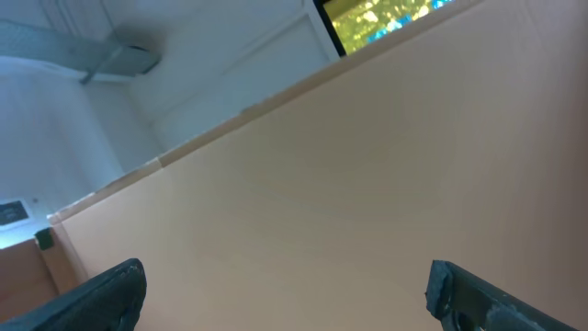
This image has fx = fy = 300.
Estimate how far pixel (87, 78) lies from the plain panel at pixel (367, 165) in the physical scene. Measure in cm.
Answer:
approx. 255.6 cm
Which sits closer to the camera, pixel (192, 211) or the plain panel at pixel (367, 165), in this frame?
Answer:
the plain panel at pixel (367, 165)
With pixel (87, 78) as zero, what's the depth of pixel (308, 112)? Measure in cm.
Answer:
approx. -165.8 cm
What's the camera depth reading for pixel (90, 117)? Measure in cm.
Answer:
approx. 233.2 cm
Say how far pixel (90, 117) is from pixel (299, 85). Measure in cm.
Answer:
approx. 229.4 cm
